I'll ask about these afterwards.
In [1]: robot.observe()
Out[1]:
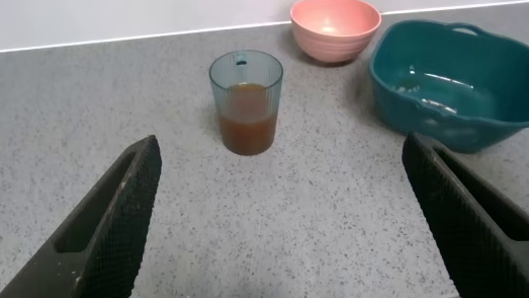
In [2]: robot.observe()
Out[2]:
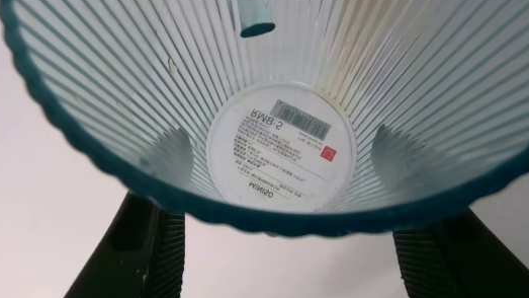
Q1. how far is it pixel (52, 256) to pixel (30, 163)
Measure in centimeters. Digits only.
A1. 11.2

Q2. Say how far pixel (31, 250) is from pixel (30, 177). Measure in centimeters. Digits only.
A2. 8.7

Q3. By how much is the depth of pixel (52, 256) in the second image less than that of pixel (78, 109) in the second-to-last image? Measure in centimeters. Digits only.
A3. 11.7

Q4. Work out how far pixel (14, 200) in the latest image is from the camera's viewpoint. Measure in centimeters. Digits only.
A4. 36.6

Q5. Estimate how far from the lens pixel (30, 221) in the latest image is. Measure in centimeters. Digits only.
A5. 36.9

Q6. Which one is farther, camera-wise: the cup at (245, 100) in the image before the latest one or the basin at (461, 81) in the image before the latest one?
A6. basin

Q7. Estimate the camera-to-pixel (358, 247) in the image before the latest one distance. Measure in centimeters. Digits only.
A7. 34.4

